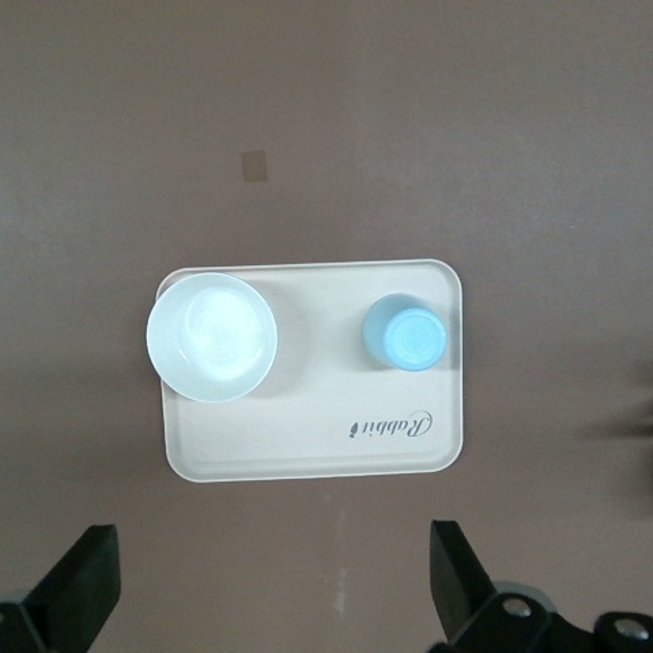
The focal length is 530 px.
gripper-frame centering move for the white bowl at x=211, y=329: left: 8.7 cm; up: 3.3 cm
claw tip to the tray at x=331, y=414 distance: 38.4 cm
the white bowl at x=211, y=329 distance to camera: 51.8 cm
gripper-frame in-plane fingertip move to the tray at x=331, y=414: right: 3.1 cm; down: 5.6 cm
